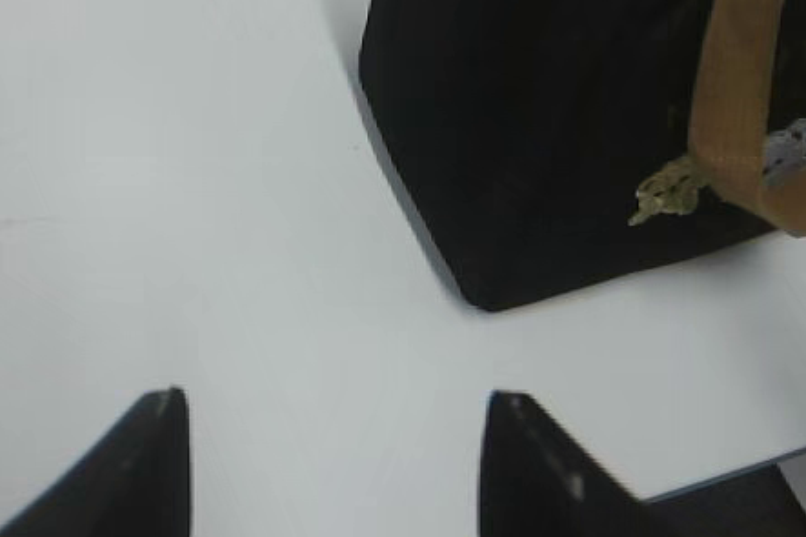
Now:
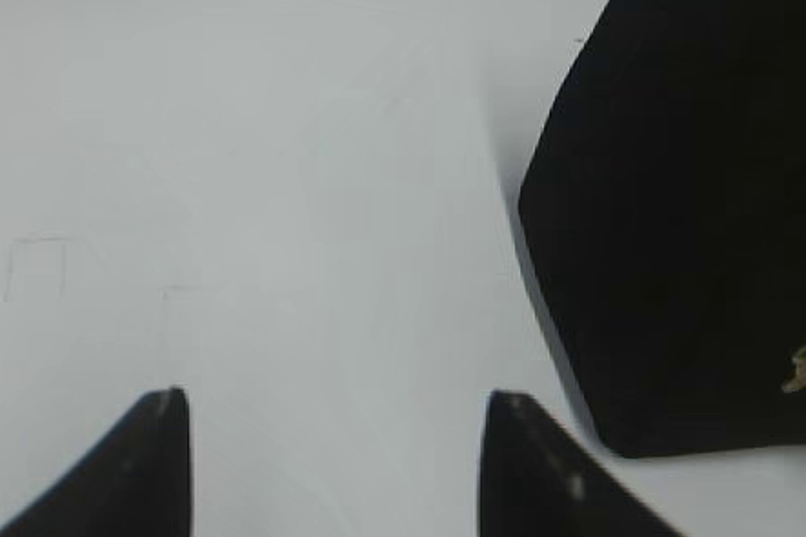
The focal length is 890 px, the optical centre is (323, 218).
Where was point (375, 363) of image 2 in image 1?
[235, 265]
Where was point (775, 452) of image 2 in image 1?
[629, 280]
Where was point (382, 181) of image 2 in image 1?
[214, 70]
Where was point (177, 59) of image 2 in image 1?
out of view
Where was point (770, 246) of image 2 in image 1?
[604, 90]
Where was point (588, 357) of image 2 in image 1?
[445, 223]
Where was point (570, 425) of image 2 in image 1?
[436, 291]
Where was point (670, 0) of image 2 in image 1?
out of view
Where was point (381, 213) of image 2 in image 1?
[217, 106]
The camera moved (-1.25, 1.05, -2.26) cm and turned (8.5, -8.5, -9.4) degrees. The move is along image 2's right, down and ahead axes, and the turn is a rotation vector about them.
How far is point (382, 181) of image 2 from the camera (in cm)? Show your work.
Match in image 1: (214, 70)
Lens distortion: small
Without the rotation = (214, 70) rotated by (-8.5, 8.5, 9.4) degrees = (361, 199)
Shift in x = 361 - 382 = -21 px
Pixels from centre = 361 - 323 = 38 px
Depth = (focal length * move right - pixels from centre * move ahead) / shift = (890 * (-1.25) - 38 * (-2.26)) / (-21) = (-1112.5 - (-85.88)) / (-21) = -1026.62 / (-21) = 48.9 cm
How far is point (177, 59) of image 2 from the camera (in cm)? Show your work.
Match in image 1: out of view, so can't triangulate
Depth by eye ~ 55.1 cm
